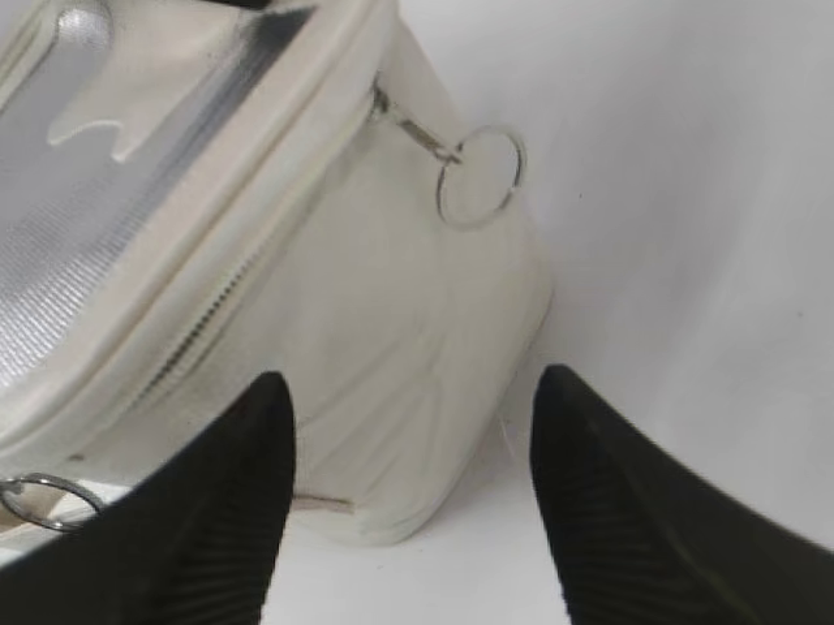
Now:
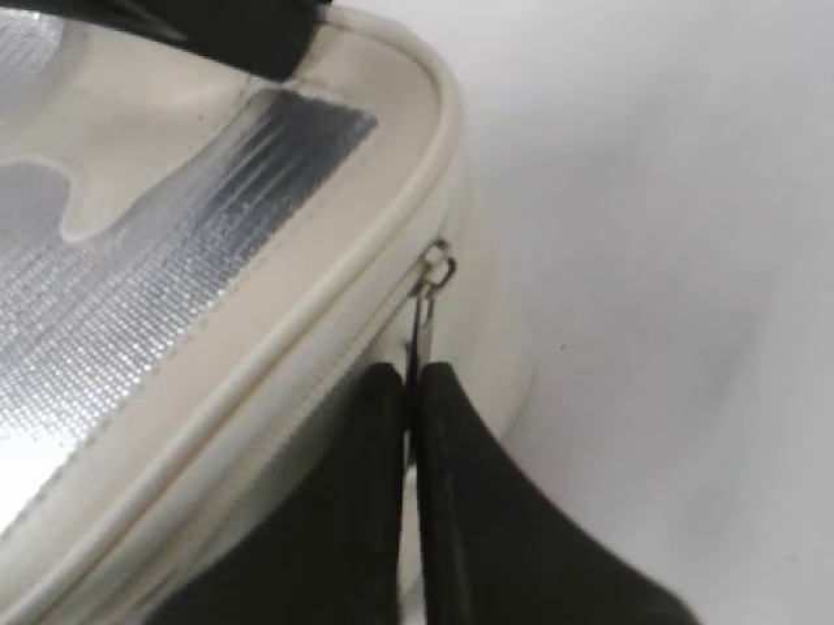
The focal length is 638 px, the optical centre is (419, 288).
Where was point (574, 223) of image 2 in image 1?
[537, 65]
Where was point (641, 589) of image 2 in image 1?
on the gripper
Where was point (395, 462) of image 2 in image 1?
on the gripper
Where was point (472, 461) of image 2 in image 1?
on the gripper
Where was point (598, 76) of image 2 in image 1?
out of view
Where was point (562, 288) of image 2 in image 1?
[535, 118]
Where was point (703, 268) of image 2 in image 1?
[648, 66]
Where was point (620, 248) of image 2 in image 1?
[578, 71]
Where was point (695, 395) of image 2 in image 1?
[655, 164]
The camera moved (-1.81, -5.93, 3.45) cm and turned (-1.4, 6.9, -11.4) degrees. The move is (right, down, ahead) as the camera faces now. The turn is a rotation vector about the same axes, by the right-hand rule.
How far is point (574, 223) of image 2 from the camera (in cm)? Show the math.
Same point in image 1: (537, 65)
Lens distortion: small
Without the rotation = (537, 65) rotated by (1.4, -6.9, 11.4) degrees = (503, 72)
Parallax in y = 72 - 223 = -151 px
Pixels from centre = 72 - 288 = -216 px
Depth = (focal length × move down - pixels from centre × move ahead) / parallax = (638 × (-5.93) - (-216) × 3.45) / (-151) = (-3783.34 - (-745.2)) / (-151) = -3038.14 / (-151) = 20.1 cm
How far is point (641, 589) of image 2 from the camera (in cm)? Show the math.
Same point in image 1: it moves with the camera, so can't triangulate
Depth by eye ≈ 5.9 cm
